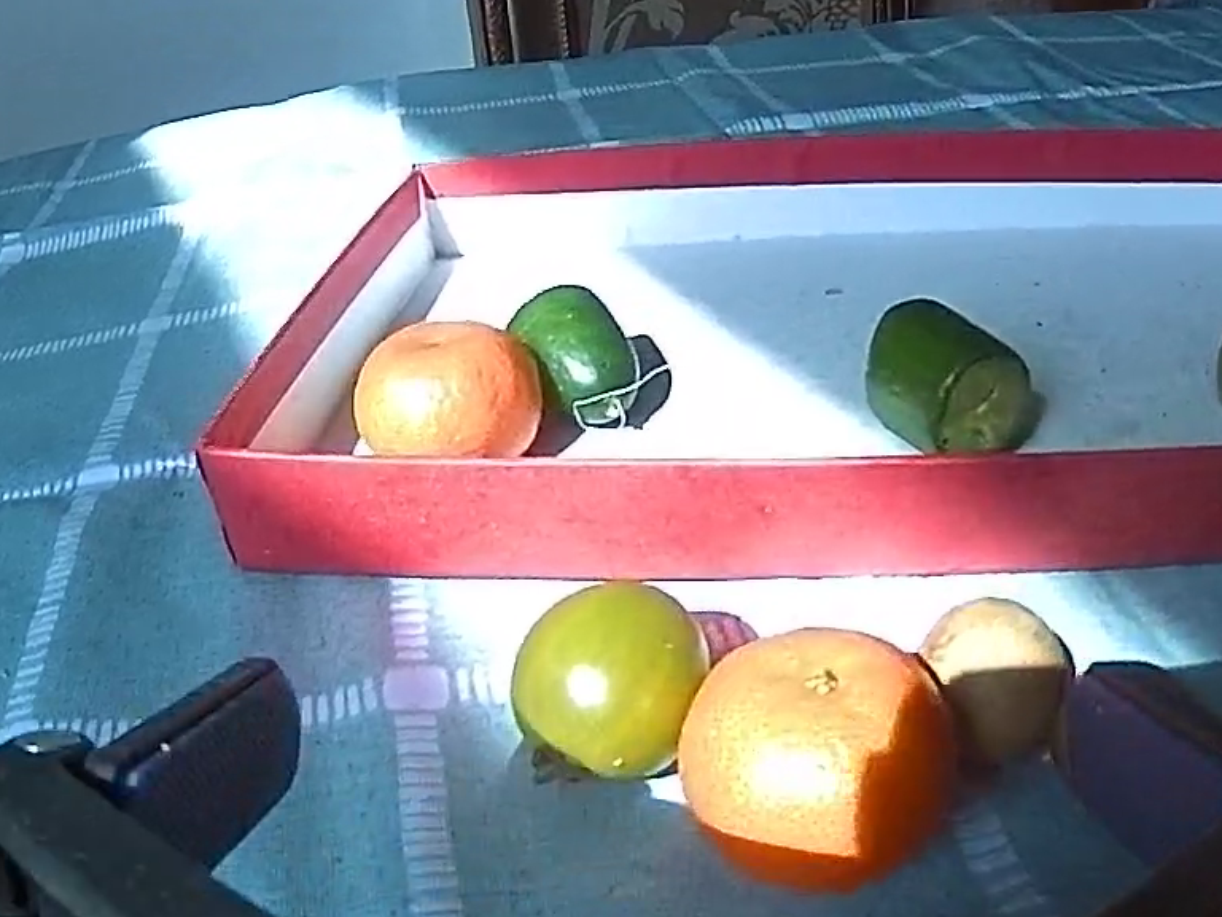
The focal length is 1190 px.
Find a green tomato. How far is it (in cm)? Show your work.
Location: (610, 669)
Edge pixels: (573, 763), (642, 584)
Span in pixels = √((642 - 573)² + (763 - 584)²) = 192 px
Actual span ≈ 3.3 cm
Depth = focal length × actual span / span in pixels = 1190 × 3.3 / 192 = 20.5 cm
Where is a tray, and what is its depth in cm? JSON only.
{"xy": [1114, 252], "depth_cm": 37.7}
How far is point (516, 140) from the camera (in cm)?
54.5
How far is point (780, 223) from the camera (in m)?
0.403
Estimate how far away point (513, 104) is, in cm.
59.1
